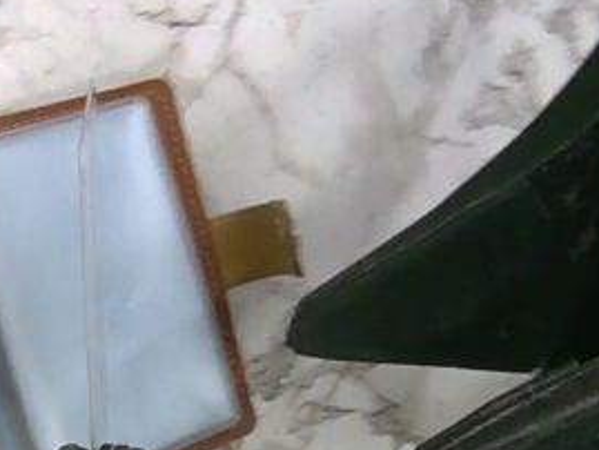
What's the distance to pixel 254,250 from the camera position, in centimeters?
Roughly 28 cm.
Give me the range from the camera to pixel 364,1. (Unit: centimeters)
Roughly 37 cm.
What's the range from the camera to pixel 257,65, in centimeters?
Roughly 32 cm.
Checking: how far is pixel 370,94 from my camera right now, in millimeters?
Roughly 363 mm.
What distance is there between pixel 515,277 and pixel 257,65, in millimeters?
Roughly 124 mm.
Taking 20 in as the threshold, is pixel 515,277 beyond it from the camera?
No.
